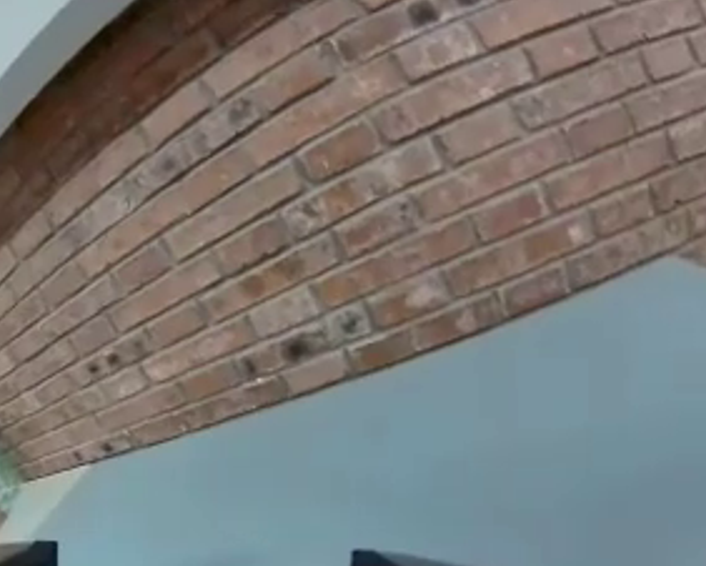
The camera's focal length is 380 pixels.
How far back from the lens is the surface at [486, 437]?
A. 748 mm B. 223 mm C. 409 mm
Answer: C
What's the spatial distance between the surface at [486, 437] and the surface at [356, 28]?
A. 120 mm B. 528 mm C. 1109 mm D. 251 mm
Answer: B
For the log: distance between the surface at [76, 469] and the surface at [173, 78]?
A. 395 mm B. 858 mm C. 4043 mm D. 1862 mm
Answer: B
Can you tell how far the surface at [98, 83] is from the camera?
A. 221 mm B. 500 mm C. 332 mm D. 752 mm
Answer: B
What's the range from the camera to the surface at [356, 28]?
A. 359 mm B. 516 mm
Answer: B
